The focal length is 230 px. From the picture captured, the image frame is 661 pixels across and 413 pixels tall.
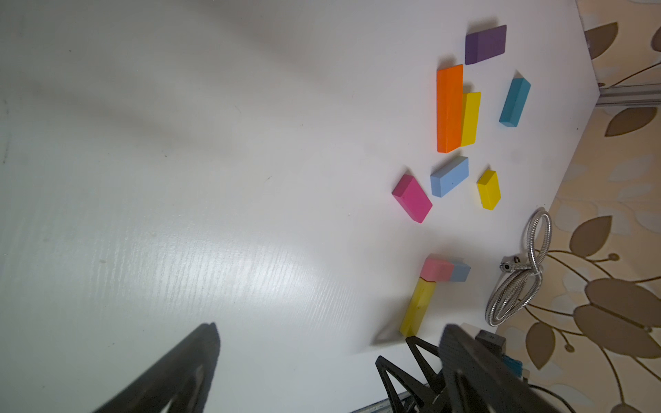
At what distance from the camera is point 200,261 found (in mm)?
185

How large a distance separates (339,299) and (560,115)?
0.563 metres

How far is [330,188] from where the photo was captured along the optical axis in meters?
0.229

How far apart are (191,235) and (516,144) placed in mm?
502

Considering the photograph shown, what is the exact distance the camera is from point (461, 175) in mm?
314

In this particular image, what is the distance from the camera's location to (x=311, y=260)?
241 mm

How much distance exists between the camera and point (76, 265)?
14.7 cm

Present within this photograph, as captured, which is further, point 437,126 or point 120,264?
point 437,126

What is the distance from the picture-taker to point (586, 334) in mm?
547

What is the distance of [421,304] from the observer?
13.97 inches

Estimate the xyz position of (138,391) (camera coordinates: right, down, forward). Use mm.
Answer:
(-51, 46, 61)

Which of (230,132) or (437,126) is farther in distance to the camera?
(437,126)

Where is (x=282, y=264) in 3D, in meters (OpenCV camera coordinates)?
(-0.046, 0.053, 0.224)

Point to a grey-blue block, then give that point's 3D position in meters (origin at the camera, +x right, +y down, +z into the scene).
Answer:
(460,272), at (0.221, 0.106, 0.389)

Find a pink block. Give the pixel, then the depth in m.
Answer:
(437, 267), 0.347 m

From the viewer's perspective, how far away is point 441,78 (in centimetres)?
25.8

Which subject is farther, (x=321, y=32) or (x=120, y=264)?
(x=321, y=32)

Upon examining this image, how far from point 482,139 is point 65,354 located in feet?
1.597

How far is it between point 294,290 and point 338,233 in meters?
0.072
